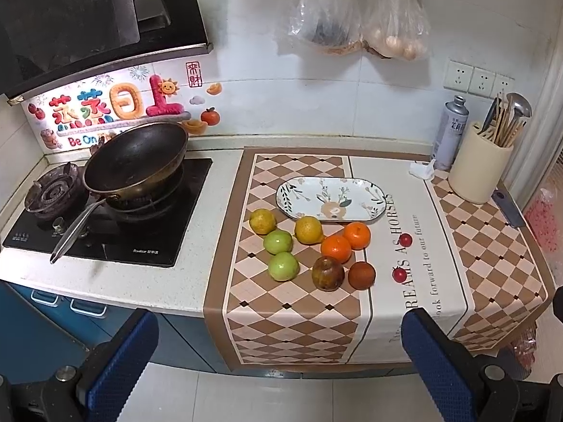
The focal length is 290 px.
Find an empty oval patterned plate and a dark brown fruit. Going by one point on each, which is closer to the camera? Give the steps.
Empty oval patterned plate: at (292, 197), depth ≈ 76.0 cm
Dark brown fruit: at (328, 274), depth ≈ 55.2 cm
Comparison: 55.2 < 76.0
Closer: dark brown fruit
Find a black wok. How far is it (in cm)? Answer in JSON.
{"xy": [136, 158], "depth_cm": 79.3}
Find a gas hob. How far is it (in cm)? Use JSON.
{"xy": [162, 243], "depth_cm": 67.3}
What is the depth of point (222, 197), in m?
0.781
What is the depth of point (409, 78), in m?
0.721
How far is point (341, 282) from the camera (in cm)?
56.9
